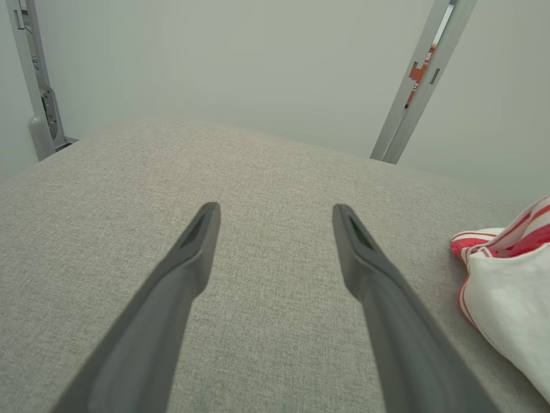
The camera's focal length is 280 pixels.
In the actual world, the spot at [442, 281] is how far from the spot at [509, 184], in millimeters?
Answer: 718 mm.
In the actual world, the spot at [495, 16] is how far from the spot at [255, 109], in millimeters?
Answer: 562 mm.
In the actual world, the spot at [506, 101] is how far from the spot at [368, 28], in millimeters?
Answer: 373 mm.
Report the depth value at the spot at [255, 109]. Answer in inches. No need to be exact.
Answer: 29 in.
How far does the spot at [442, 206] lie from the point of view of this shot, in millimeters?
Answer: 367 mm.
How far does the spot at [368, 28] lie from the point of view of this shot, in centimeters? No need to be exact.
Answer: 61 cm.
